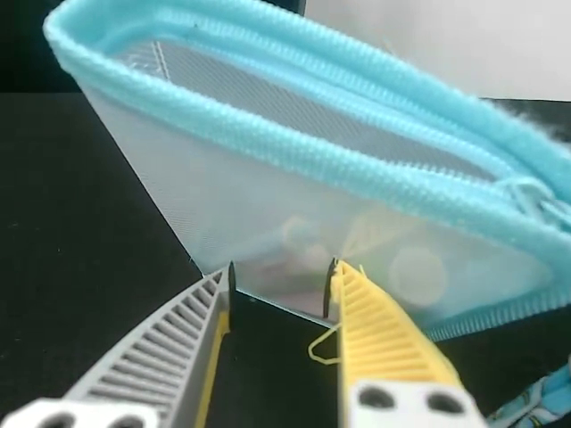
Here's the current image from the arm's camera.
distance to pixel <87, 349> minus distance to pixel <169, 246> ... -65 millimeters
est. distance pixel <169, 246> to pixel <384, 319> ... 228 millimeters
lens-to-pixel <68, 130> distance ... 408 millimeters
